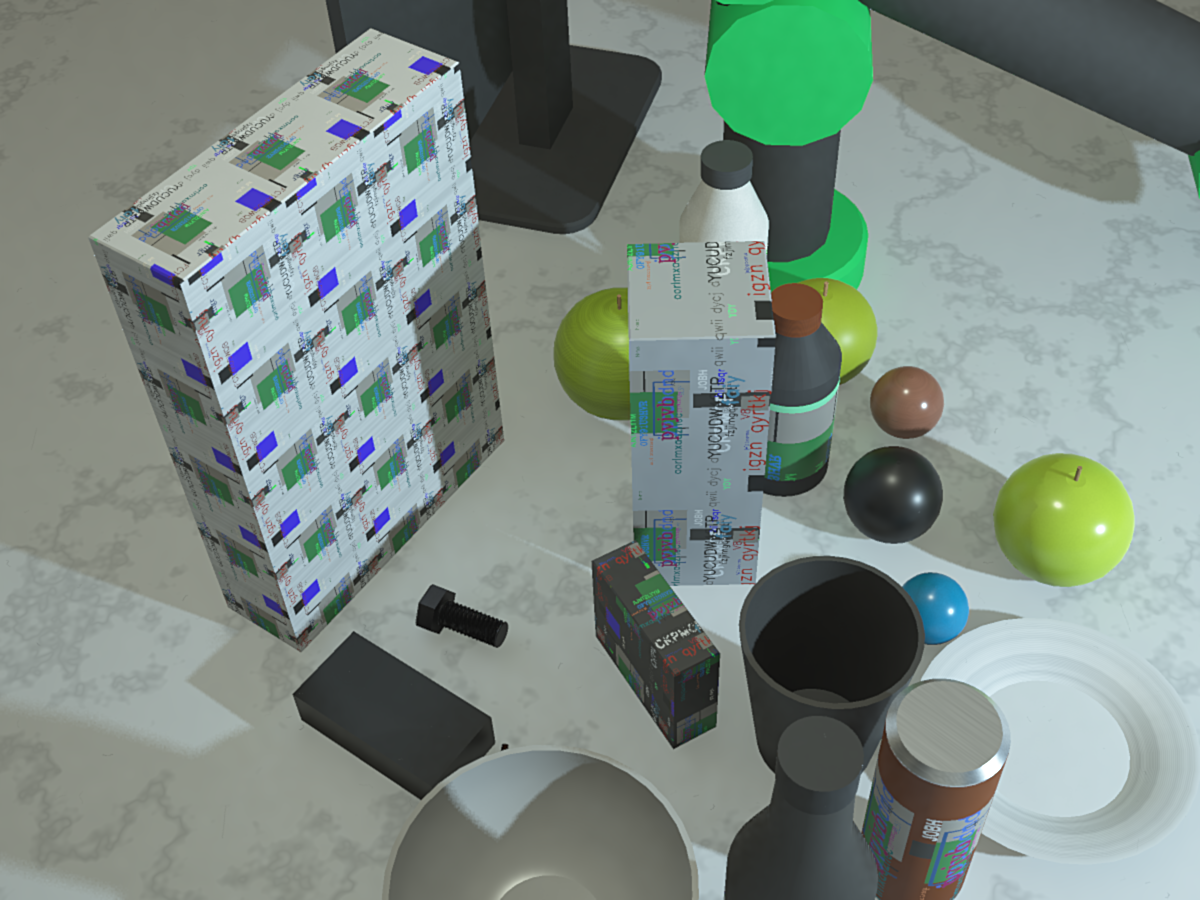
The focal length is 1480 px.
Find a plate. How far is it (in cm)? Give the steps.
Pixel: (1079, 740)
Edge pixels: (1024, 618), (1119, 859)
Apparent span = √((1119 - 1024)² + (859 - 618)²) = 259 px
Physical span ≈ 14.1 cm
Depth = focal length · physical span / apparent span = 1480 · 14.1 / 259 = 80.6 cm
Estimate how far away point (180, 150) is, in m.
1.140
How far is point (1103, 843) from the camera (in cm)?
72.4
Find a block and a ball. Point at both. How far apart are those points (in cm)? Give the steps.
Block: at (392, 716), depth ≈ 76.9 cm
Ball: at (906, 402), depth ≈ 88.8 cm
Offset across the image ≈ 33.7 cm
Depth offset = 88.8 - 76.9 = 11.9 cm
Straight-line distance = √(offset across the image² + depth offset²) = √(33.7² + 11.9²) = 35.7 cm
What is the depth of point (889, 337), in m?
0.981
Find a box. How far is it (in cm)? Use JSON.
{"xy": [316, 329], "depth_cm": 71.4}
